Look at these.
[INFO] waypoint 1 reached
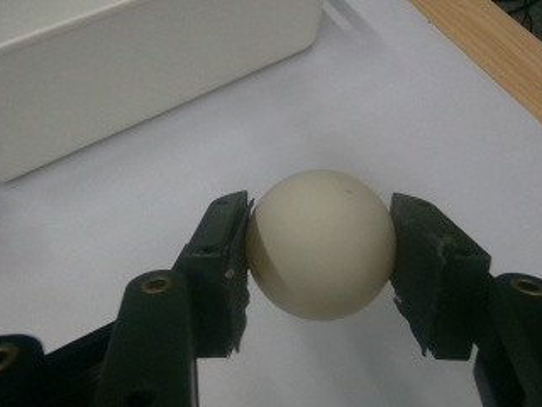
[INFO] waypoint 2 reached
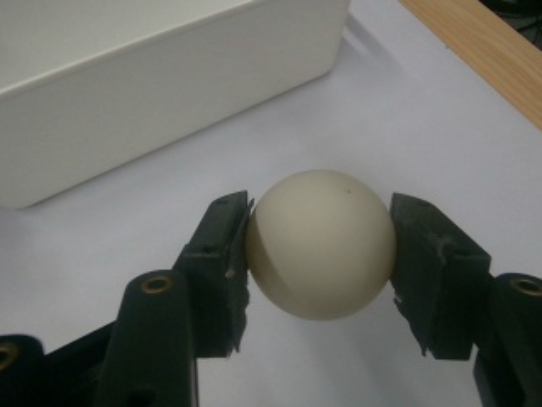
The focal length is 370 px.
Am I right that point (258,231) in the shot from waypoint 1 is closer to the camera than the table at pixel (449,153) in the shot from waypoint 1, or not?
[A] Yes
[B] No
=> A
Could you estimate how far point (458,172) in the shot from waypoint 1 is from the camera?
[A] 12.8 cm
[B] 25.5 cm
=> B
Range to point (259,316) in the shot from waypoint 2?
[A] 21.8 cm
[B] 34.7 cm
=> A
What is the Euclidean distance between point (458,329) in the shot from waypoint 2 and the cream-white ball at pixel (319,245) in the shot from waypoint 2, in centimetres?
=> 3.3 cm.
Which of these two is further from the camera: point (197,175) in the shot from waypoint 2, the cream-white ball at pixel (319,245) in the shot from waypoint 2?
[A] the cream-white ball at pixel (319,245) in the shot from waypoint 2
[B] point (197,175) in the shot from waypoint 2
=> B
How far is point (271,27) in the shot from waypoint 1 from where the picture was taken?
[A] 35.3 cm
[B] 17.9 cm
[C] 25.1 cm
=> C
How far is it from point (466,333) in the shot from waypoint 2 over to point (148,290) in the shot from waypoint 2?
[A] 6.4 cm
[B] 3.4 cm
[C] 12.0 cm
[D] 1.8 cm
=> A
